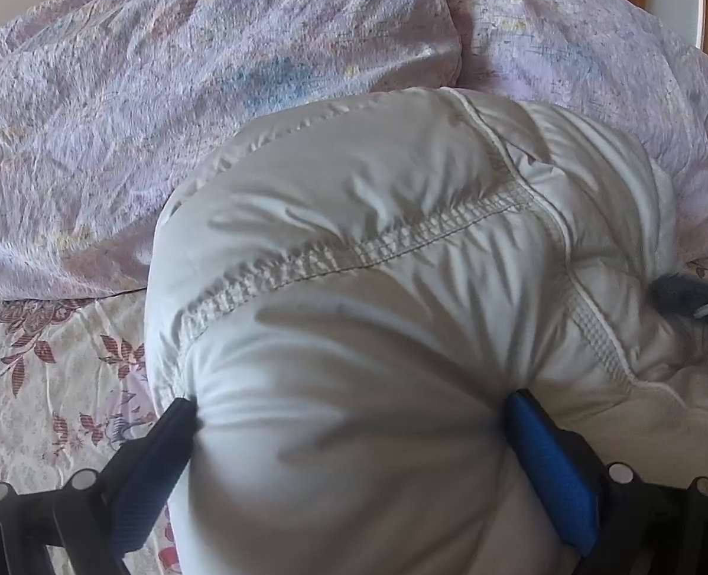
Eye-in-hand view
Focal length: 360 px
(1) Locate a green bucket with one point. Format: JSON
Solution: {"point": null}
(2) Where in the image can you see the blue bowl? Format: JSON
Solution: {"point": null}
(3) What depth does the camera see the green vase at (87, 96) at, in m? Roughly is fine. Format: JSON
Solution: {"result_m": null}
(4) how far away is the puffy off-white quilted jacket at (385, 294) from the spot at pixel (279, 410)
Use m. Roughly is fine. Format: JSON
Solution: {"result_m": 0.04}
